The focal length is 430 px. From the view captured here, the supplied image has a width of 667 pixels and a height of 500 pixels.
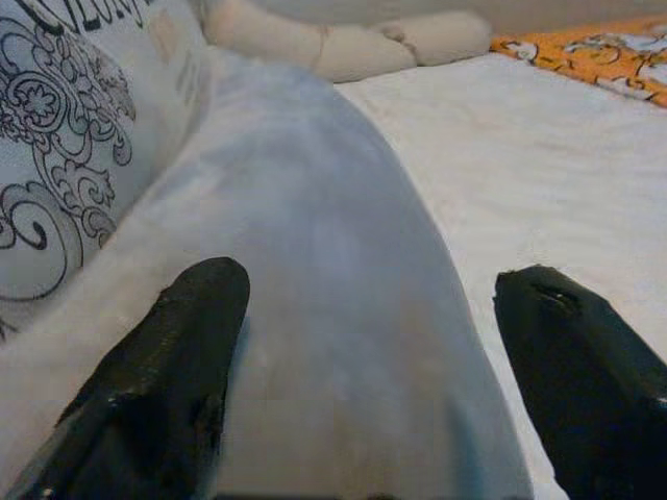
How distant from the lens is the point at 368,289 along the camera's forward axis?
0.157m

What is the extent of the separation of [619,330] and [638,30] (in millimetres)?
1404

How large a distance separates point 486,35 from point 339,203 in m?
1.098

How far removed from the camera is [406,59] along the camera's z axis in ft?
3.353

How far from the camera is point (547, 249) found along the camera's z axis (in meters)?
0.457

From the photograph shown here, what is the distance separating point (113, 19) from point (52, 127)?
192mm

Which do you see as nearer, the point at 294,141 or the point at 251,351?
the point at 251,351

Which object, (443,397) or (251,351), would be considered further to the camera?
(443,397)

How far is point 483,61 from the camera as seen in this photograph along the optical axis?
1.022 meters

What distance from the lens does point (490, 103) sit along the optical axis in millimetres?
816

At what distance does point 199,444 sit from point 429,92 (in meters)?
0.921

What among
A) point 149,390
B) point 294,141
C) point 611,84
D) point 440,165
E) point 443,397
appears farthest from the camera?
point 611,84

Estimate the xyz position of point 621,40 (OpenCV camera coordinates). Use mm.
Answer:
(709, -528, 1045)

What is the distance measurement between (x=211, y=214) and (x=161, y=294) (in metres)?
0.084

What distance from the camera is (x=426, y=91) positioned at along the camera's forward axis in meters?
0.889

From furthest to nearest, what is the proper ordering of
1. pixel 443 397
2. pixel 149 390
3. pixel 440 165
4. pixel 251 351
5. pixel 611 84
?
pixel 611 84
pixel 440 165
pixel 443 397
pixel 251 351
pixel 149 390

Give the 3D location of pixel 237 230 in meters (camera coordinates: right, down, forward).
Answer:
(-0.035, -0.008, 0.154)

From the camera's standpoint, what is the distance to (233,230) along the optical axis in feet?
0.504

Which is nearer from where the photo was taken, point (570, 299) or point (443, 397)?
point (570, 299)

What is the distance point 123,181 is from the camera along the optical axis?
0.267 metres

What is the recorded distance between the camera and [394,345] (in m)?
0.143

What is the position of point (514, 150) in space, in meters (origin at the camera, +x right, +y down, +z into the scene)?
(0.275, -0.158, 0.652)

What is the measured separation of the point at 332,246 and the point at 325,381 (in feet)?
0.201
